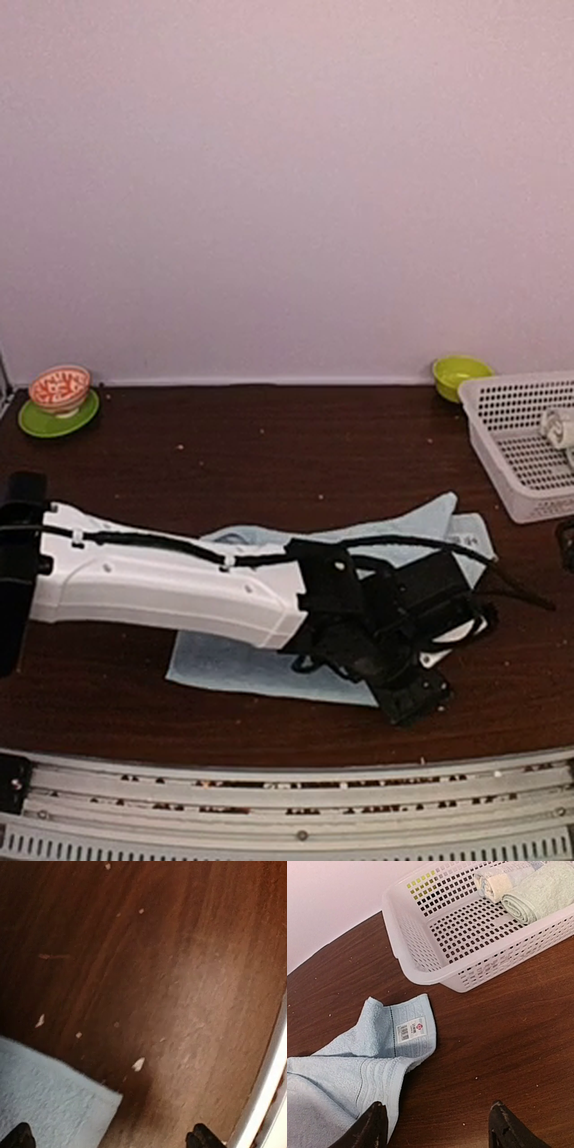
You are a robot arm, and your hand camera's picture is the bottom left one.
Query: how much behind point 0,1051 is point 209,945
[inches]
Result: 1.1 inches
Query: I want to know how far the table at 167,954 is from the camera. [inches]
Result: 5.4 inches
Query: How far away does point 211,1112 sit from the point where this was shot? [inches]
Result: 5.5 inches
Query: Can you tell how far point 262,927 is from the camera? [inches]
Result: 5.7 inches
Query: Estimate depth: point 79,1109. [inches]
Result: 5.1 inches
Query: The table at 167,954 from point 209,945, distance? [inches]
Result: 0.9 inches
